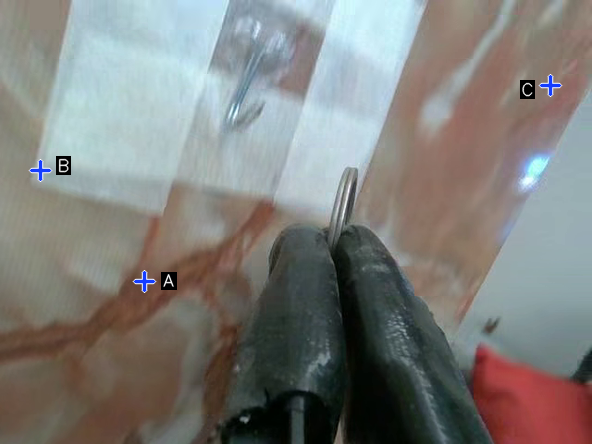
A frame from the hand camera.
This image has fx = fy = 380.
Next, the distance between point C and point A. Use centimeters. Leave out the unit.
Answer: 22.1
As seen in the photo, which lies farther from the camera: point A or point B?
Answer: point A
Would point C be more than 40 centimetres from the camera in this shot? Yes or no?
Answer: no
